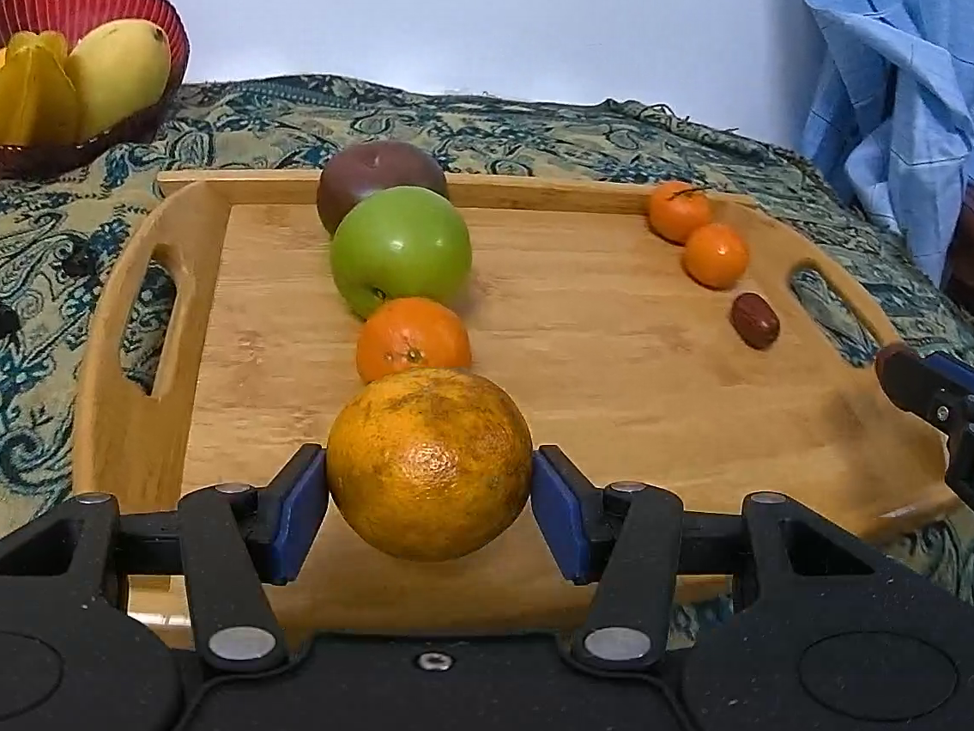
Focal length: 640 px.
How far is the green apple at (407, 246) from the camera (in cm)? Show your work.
Real size ≈ 5.6 cm
Opposite edges: (330, 262), (468, 234)
Size in pixels = sqrt((468 - 330)^2 + (262 - 234)^2) = 141 px
Depth = focal length * real size / size in pixels = 640 * 5.6 / 141 = 25.4 cm
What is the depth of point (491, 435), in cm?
13.5
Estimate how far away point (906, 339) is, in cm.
33.4
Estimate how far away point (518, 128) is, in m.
0.52
